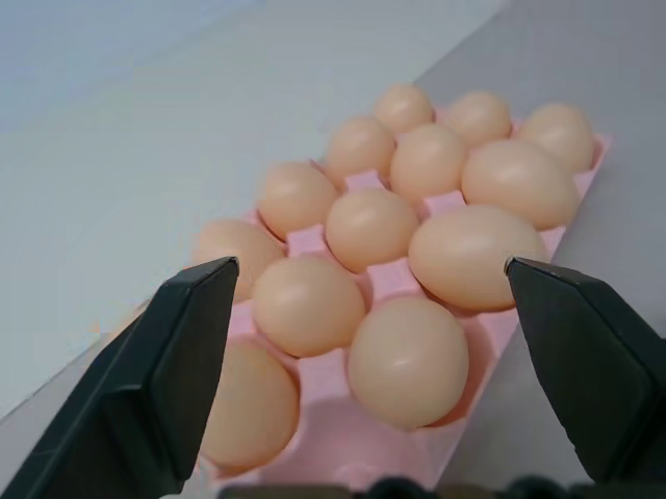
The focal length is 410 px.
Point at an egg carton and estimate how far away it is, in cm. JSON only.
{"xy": [374, 281], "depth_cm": 16.1}
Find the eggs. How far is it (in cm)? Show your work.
Location: (403, 359)
Opposite edges: (380, 420), (438, 305)
Size in pixels = √((438 − 380)² + (420 − 305)²) = 129 px
Physical size ≈ 4.2 cm
Distance from the camera = focal length × physical size ÷ size in pixels = 410 × 4.2 ÷ 129 = 13.3 cm
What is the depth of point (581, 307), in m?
0.07
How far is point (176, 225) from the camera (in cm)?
26.8
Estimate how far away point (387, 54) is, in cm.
39.8
